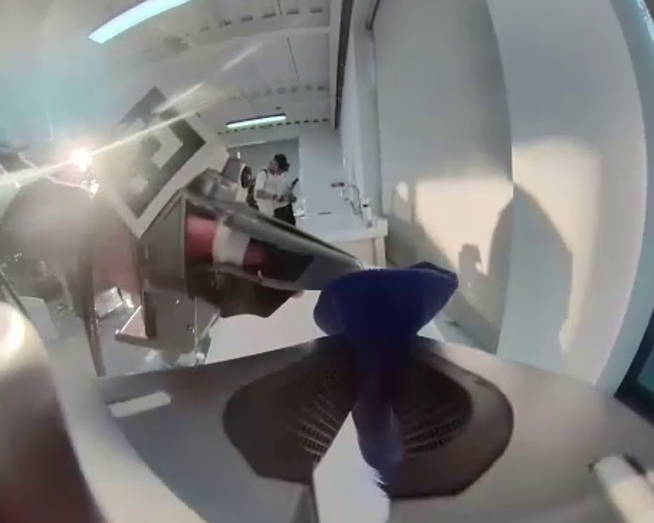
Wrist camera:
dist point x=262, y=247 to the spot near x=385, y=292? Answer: 7.5 cm
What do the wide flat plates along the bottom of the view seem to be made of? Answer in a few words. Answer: Smooth grey metal or plastic
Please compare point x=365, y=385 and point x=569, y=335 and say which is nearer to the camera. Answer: Point x=365, y=385
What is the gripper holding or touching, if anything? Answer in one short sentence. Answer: It seems to be holding a dark blue object with a flared top.
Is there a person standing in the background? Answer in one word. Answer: Yes
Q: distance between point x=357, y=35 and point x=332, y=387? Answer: 210.5 cm
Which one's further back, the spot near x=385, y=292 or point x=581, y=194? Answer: Point x=581, y=194
